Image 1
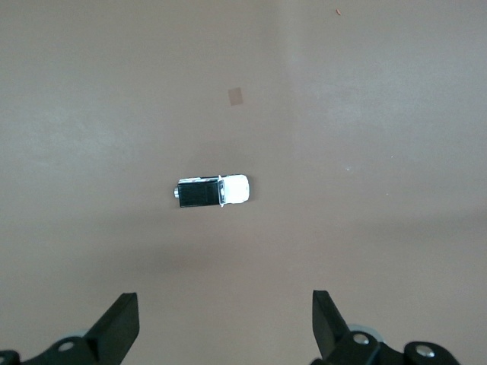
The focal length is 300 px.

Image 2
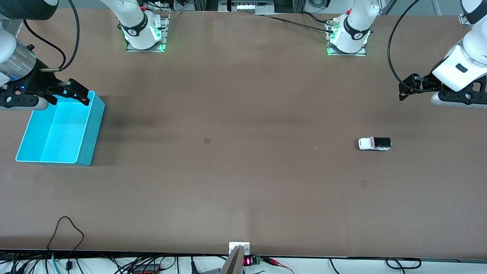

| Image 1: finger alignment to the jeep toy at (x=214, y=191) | 46 millimeters left and 21 millimeters up |
